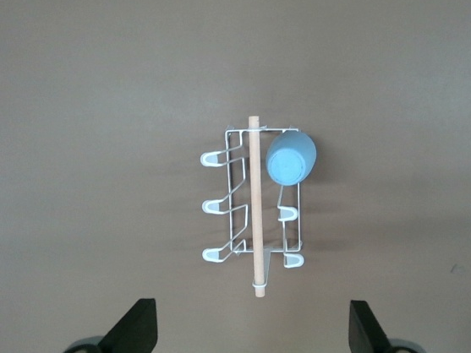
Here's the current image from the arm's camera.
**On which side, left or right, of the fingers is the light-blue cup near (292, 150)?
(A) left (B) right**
B

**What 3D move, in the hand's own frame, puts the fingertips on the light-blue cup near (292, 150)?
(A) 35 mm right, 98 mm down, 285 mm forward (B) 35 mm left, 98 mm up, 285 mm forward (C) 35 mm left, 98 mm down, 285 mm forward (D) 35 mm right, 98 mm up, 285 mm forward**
D

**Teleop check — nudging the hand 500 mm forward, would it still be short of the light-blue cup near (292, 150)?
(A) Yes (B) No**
B

